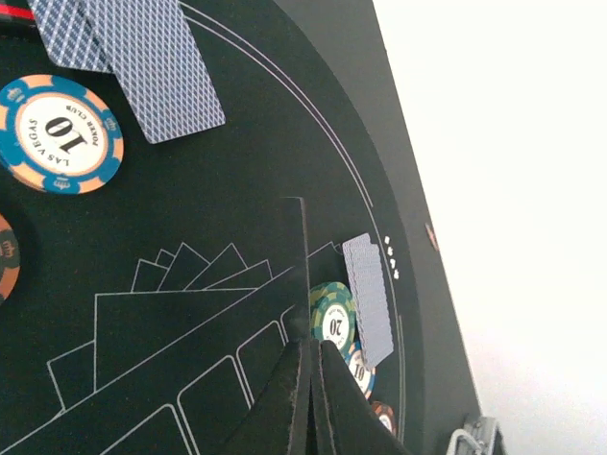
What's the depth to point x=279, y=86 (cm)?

23 cm

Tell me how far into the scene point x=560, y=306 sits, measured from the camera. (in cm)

39 cm

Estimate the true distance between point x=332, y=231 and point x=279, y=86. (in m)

0.10 m

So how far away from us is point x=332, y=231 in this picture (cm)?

26 cm

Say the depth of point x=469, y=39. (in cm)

34 cm

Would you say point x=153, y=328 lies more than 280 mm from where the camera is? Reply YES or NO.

NO

